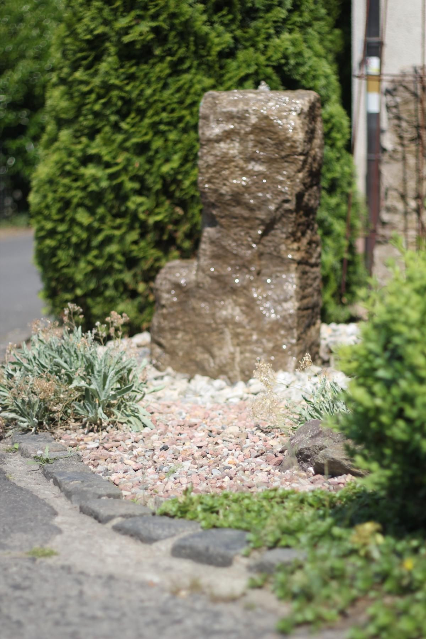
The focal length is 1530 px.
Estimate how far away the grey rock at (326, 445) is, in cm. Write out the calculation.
Endpoints: (295, 432), (363, 475)
Physical span ≈ 37.7 cm
Span in pixels = √((363 - 295)² + (475 - 432)²) = 80 px
Depth = focal length × physical span / span in pixels = 1530 × 37.7 / 80 = 721.0 cm
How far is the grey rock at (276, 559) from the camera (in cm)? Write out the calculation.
Endpoints: (252, 571), (299, 550)
Physical span ≈ 18.0 cm
Span in pixels = √((299 - 252)² + (571 - 550)²) = 51 px
Depth = focal length × physical span / span in pixels = 1530 × 18.0 / 51 = 540.0 cm
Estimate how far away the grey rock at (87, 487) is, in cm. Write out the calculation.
Endpoints: (52, 477), (122, 497)
Physical span ≈ 32.6 cm
Span in pixels = √((122 - 52)² + (497 - 477)²) = 73 px
Depth = focal length × physical span / span in pixels = 1530 × 32.6 / 73 = 683.3 cm
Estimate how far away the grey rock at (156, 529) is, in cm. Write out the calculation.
Endpoints: (112, 527), (200, 527)
Physical span ≈ 34.1 cm
Span in pixels = 200 - 112 = 88 px
Depth = focal length × physical span / span in pixels = 1530 × 34.1 / 88 = 592.9 cm
